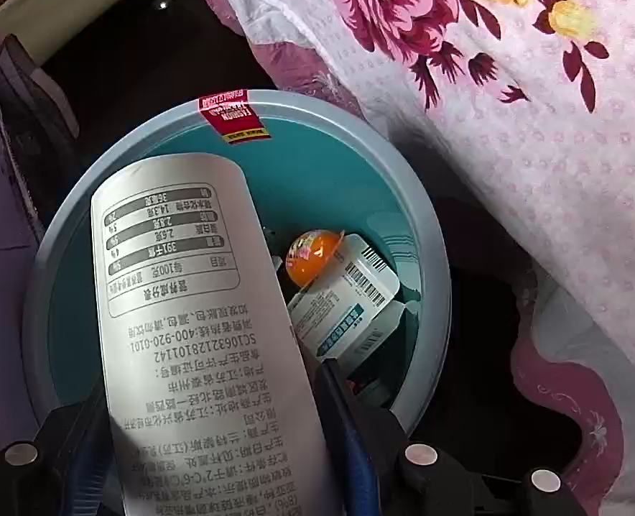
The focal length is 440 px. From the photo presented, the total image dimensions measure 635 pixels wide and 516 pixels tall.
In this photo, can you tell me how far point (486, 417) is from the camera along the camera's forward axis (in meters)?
0.422

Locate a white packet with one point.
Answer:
[348, 305]

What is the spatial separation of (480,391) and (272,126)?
34.7 centimetres

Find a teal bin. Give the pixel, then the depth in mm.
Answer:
(57, 258), 237 mm

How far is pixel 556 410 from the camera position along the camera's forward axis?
376 millimetres

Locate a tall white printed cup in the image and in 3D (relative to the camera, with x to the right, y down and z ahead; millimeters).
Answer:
(201, 344), at (-22, 17, 81)

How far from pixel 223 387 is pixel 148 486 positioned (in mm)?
25

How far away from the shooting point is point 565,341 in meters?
0.267

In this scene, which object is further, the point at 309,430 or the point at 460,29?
the point at 460,29

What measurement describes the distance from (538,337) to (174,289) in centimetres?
29.4

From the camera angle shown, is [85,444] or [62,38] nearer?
[85,444]

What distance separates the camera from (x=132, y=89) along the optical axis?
3.126 ft

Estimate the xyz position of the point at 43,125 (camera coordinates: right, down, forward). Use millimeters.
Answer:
(-371, -189, 506)

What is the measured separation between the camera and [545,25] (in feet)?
0.469

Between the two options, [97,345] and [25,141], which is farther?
[25,141]

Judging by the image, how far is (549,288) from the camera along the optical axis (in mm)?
264

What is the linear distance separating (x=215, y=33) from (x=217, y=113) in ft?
2.816

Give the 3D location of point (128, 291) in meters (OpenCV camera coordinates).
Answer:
(-0.038, 0.007, 0.084)

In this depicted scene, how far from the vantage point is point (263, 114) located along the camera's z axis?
0.239 metres

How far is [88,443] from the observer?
75 mm
